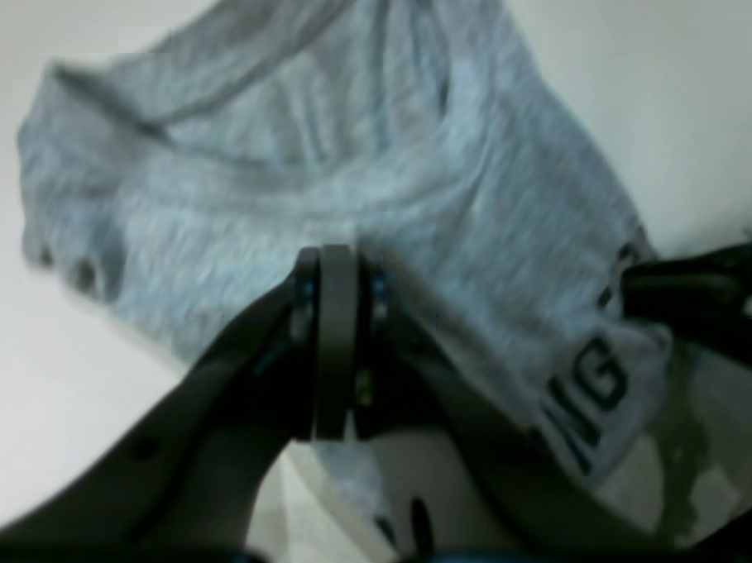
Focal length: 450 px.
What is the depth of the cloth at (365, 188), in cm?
18.7
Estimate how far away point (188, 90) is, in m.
0.18
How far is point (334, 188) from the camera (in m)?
0.18
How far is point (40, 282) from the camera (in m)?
0.16
